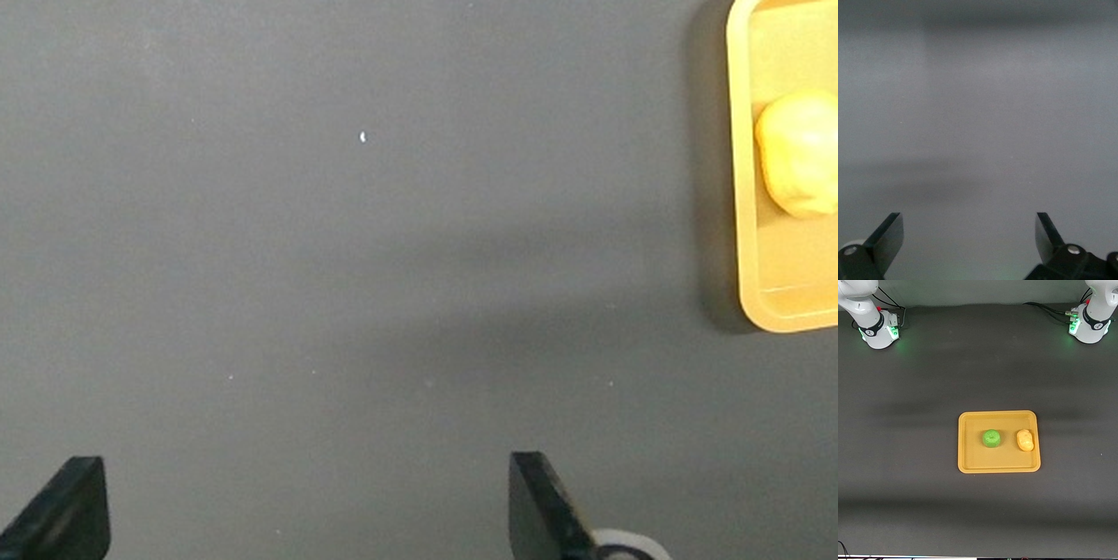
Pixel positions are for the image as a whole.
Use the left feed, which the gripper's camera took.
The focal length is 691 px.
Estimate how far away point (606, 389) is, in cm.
55.9
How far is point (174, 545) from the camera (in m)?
0.587
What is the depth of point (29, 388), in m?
0.558
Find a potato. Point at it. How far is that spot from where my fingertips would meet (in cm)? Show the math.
Where the fingertips would meet: pixel (309, 498), depth ~ 16.4 cm
Potato: pixel (810, 156), depth ~ 47.6 cm
Forward = object depth - fingertip depth = 47.6 - 16.4 = 31.2 cm
Right of the fingertips ~ 32.9 cm
Down from the fingertips ~ -12.0 cm
Distance = sqrt(forward**2 + right**2 + down**2) = sqrt(31.2**2 + 32.9**2 + (-12.0)**2) = 46.9 cm
